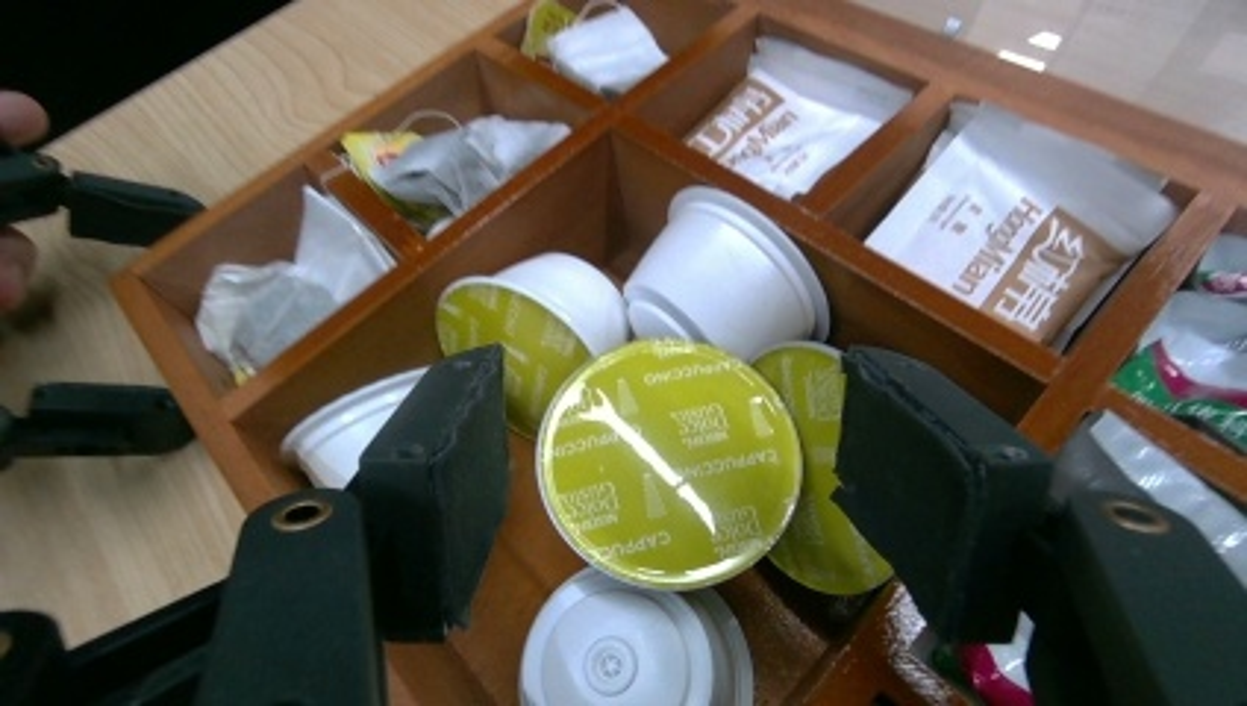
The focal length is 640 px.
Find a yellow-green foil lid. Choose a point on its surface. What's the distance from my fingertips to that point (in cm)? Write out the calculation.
Where the fingertips would meet: at (672, 389), depth: about 11.2 cm
Yellow-green foil lid: at (669, 448), depth: about 12.7 cm
Forward = object depth - fingertip depth = 12.7 - 11.2 = 1.5 cm
Right of the fingertips: about 0.0 cm
Down from the fingertips: about 1.2 cm
Total distance = sqrt(forward^2 + right^2 + down^2) = sqrt(1.5^2 + 0.0^2 + 1.2^2) = 1.9 cm
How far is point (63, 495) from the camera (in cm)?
20.0
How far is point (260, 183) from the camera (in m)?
0.181
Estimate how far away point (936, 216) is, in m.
0.152
